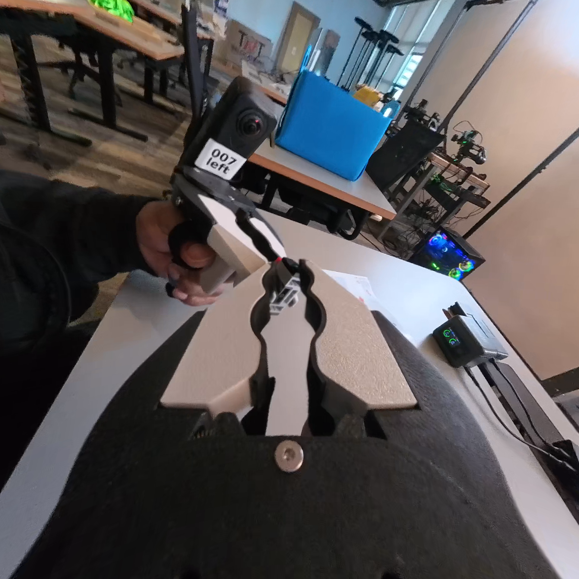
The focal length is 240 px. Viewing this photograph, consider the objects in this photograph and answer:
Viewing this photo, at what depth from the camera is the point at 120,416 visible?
0.198 ft

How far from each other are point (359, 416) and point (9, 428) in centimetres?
27.1

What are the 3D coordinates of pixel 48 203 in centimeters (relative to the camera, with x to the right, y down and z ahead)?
(-21.6, -7.7, 21.8)

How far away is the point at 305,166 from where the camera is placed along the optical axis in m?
1.01

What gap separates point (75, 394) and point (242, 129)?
0.26m

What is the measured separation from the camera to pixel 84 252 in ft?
0.76

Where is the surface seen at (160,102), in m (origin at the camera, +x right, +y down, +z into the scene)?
(-1.535, -2.233, 2.899)

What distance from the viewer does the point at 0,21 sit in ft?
3.31

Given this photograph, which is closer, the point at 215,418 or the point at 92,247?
the point at 215,418

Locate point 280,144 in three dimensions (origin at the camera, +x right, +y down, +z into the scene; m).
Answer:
(-0.036, -0.611, 1.027)

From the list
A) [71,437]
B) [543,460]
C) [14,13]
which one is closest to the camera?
[71,437]

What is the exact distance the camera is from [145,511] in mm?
43

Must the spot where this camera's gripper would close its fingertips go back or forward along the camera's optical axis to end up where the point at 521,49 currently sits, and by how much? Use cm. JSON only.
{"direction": "forward", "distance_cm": 259.0}

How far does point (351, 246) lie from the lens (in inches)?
22.53

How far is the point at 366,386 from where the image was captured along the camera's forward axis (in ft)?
0.23

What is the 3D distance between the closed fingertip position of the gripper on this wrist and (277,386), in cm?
16.7

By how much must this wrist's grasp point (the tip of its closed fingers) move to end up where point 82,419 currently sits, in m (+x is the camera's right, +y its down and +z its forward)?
(-0.157, 0.114, 0.033)

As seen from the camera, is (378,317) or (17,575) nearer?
(17,575)

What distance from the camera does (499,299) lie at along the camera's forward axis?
7.992 ft

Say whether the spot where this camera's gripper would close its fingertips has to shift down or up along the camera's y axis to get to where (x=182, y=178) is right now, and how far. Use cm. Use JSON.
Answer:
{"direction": "up", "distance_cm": 7.5}

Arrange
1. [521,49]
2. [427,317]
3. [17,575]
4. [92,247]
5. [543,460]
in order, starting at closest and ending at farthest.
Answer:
[17,575]
[92,247]
[543,460]
[427,317]
[521,49]

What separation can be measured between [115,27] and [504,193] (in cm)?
374.3

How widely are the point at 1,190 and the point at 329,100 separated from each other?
1.02m

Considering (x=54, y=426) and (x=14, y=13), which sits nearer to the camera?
(x=54, y=426)

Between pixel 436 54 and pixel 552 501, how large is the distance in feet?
11.84

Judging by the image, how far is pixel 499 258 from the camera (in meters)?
2.51

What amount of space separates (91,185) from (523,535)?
2.10 meters
